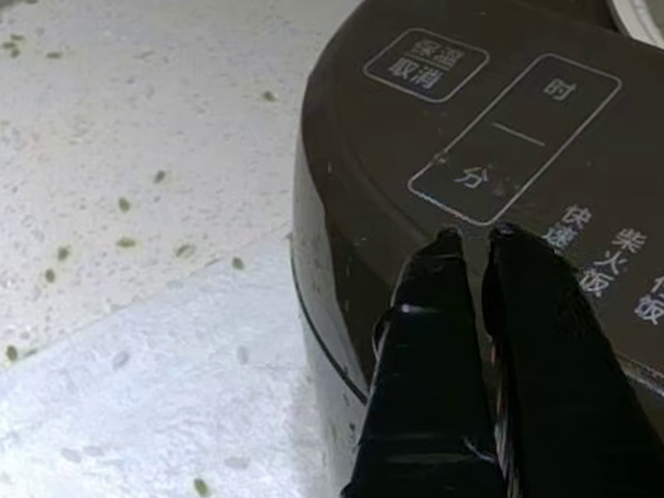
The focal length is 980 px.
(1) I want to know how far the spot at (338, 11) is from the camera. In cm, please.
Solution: 60.2
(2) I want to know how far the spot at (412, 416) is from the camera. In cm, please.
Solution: 9.8
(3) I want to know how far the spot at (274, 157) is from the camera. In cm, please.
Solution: 50.3
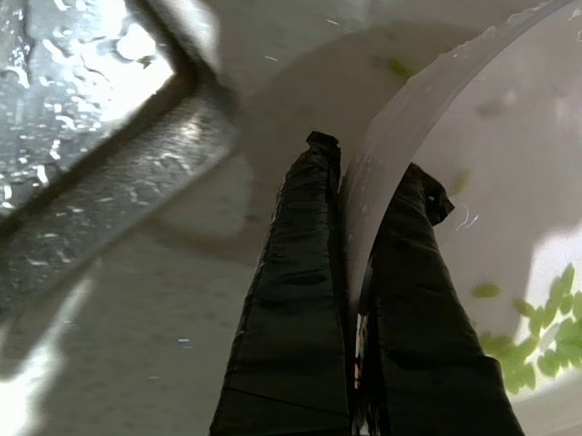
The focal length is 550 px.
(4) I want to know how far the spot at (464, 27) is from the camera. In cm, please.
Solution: 17.1
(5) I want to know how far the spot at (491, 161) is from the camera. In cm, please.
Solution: 15.5
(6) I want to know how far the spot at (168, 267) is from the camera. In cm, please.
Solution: 17.6
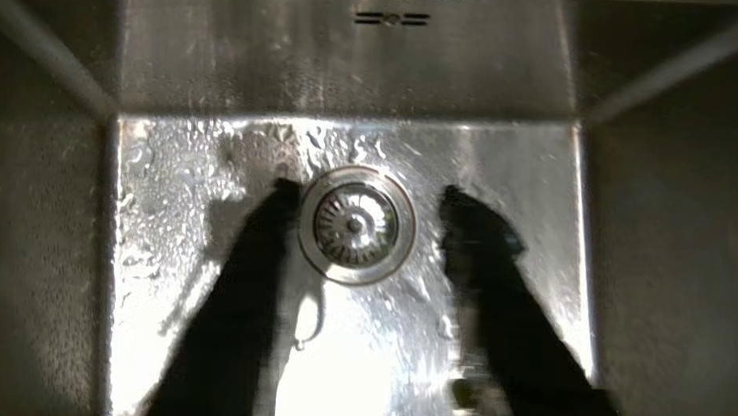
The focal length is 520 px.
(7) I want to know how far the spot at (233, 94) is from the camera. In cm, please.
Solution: 45.2
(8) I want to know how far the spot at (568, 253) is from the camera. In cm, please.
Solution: 52.8
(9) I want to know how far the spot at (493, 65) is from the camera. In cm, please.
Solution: 42.1
